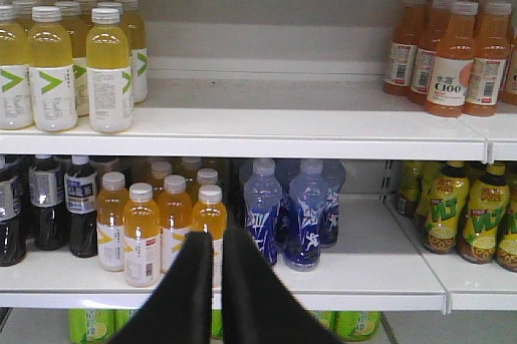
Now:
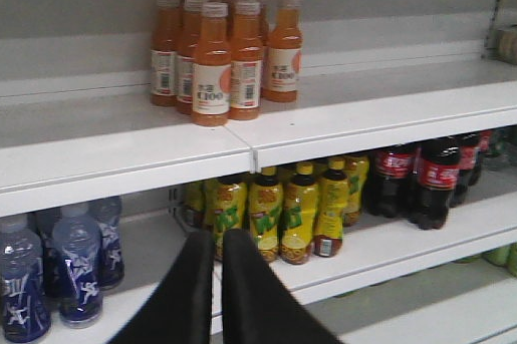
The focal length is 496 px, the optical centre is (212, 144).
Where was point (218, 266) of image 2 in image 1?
[426, 253]
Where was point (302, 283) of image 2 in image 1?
[516, 286]
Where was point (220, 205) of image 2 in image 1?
[439, 195]
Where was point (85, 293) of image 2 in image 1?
[309, 241]
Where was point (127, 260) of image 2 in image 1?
[340, 228]
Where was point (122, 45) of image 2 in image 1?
[364, 39]
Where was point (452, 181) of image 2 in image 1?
out of view
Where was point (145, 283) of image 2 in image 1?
[356, 251]
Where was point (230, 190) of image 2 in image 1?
[452, 182]
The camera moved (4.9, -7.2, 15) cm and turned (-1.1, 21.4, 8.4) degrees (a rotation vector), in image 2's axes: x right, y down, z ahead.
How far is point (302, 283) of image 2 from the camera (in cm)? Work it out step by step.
Same point in image 1: (516, 286)
Lens distortion: small
Without the rotation = (516, 286) rotated by (1.1, -21.4, -8.4) degrees = (314, 230)
Disparity in y = 230 - 283 = -53 px
Pixels from centre = 230 - 144 = 86 px
Depth = (focal length * move down - pixels from centre * move ahead) / disparity = (496 * (-7.2) - 86 * 15) / (-53) = (-3571.2 - 1290) / (-53) = -4861.2 / (-53) = 91.7 cm
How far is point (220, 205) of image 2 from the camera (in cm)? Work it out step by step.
Same point in image 1: (439, 195)
Lens distortion: small
Without the rotation = (439, 195) rotated by (1.1, -21.4, -8.4) degrees = (244, 163)
Disparity in y = 163 - 205 = -42 px
Pixels from centre = 163 - 144 = 19 px
Depth = (focal length * move down - pixels from centre * move ahead) / disparity = (496 * (-7.2) - 19 * 15) / (-42) = (-3571.2 - 285) / (-42) = -3856.2 / (-42) = 91.8 cm
